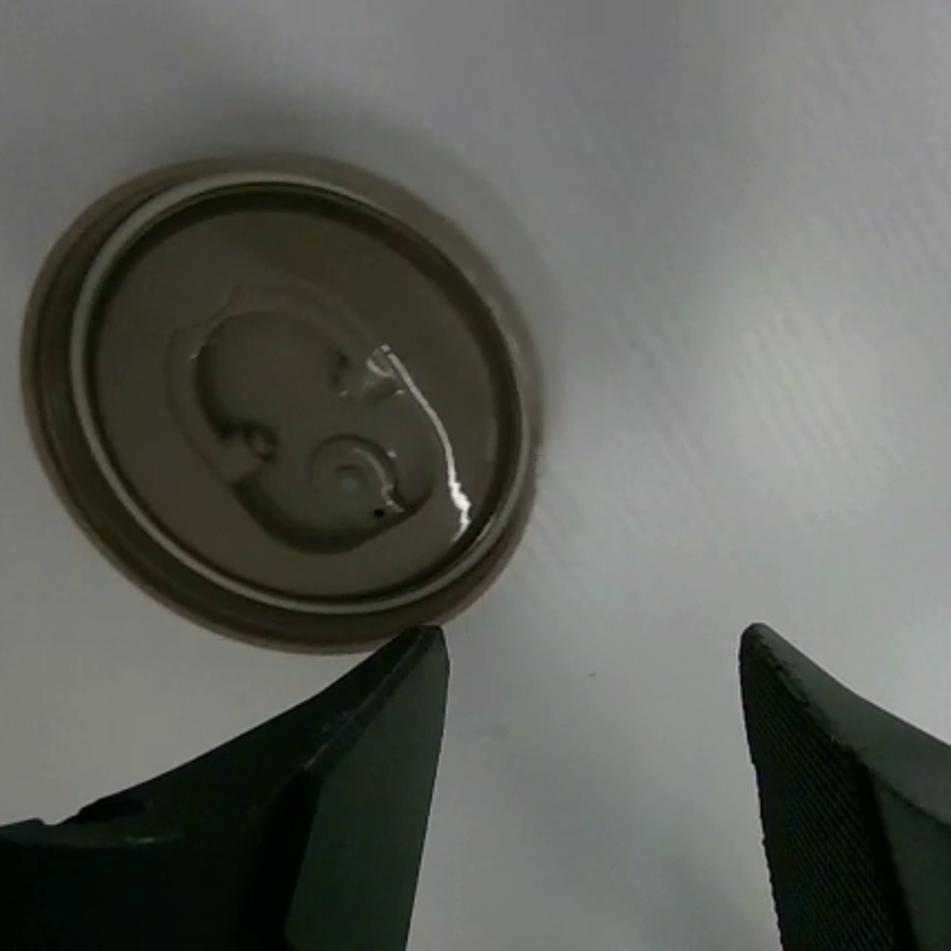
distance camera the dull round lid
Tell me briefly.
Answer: 197 mm or so.
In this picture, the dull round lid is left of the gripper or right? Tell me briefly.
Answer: I'm going with left.
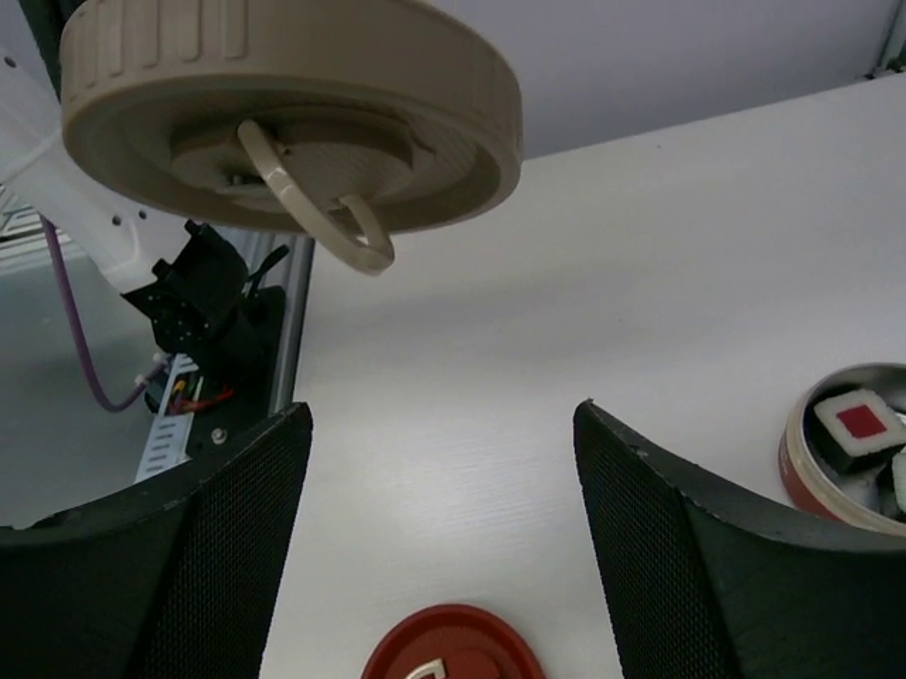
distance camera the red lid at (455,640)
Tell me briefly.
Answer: 338 mm or so.
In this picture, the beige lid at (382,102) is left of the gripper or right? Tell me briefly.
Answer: I'm going with left.
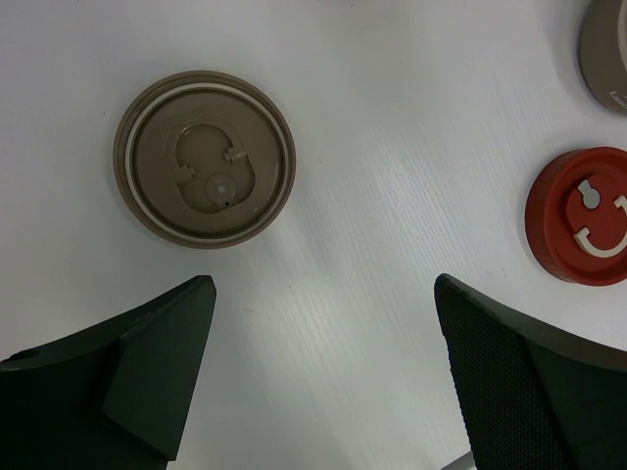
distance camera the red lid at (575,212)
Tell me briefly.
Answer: 304 mm or so.
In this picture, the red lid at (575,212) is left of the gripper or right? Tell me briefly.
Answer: I'm going with right.
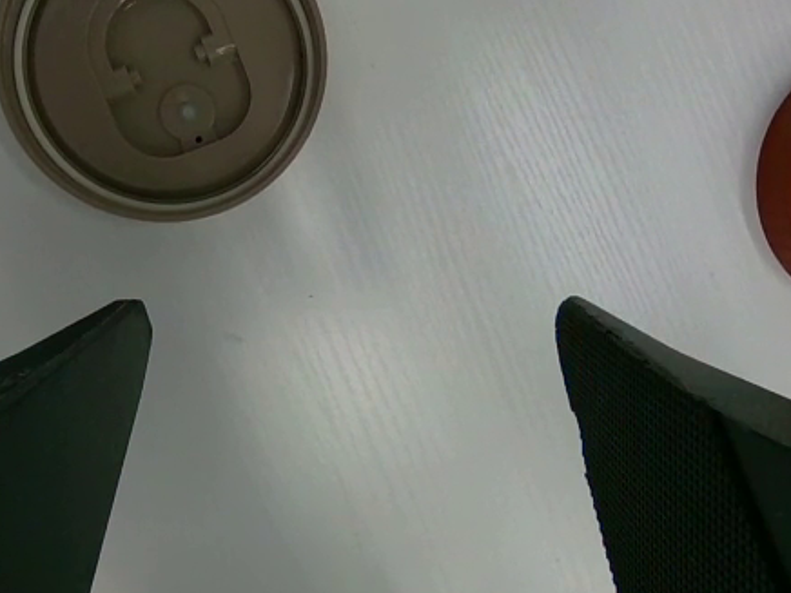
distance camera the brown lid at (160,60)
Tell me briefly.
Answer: 256 mm or so.
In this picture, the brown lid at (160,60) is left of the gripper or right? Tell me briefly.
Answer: I'm going with left.
